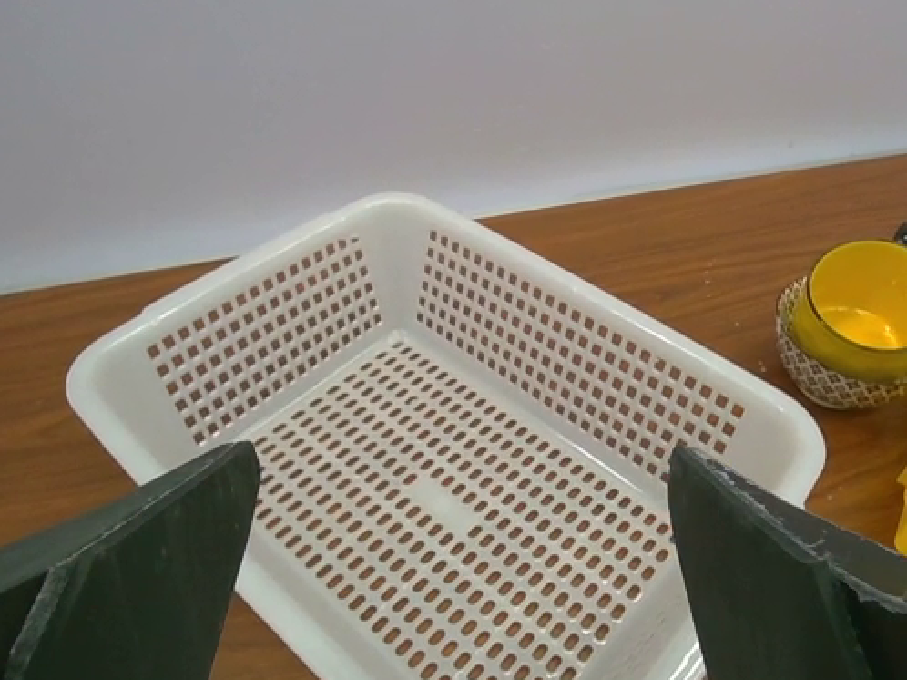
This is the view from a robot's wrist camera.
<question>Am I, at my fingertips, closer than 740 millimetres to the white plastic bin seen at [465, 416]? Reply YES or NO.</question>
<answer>YES.</answer>
